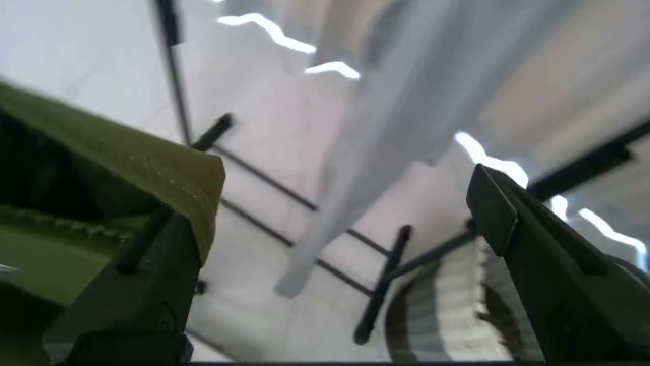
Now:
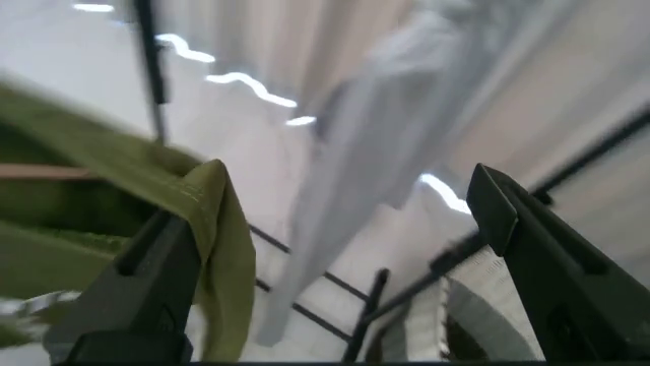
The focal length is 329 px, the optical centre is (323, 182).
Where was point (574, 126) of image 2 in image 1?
[631, 74]
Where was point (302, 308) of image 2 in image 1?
[323, 263]
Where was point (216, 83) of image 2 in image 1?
[229, 26]
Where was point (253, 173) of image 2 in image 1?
[271, 124]
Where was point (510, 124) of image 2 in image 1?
[555, 72]
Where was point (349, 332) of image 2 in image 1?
[371, 287]
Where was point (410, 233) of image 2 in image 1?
[435, 189]
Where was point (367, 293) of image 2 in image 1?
[389, 249]
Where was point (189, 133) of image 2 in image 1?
[204, 79]
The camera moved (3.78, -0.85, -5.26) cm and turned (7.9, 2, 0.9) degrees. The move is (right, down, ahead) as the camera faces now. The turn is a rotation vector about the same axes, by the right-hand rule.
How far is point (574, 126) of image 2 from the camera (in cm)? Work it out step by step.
Match in image 1: (631, 74)
Lens distortion: small
With the camera's turn undone = (631, 74) rotated by (-7.9, -2, -0.9) degrees = (599, 120)
Disparity in x = 599 - 574 = 25 px
Pixels from centre = 599 - 323 = 276 px
Depth = (focal length · move right - pixels from centre · move ahead) / disparity = (329 · 3.78 - 276 · (-5.26)) / 25 = (1243.62 - (-1451.76)) / 25 = 2695.38 / 25 = 107.8 cm
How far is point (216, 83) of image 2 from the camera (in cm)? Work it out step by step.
Match in image 1: (229, 26)
Lens distortion: small
With the camera's turn undone = (229, 26) rotated by (-7.9, -2, -0.9) degrees = (220, 79)
Disparity in x = 220 - 216 = 4 px, too small to triangulate
Depth ≈ 146.7 cm
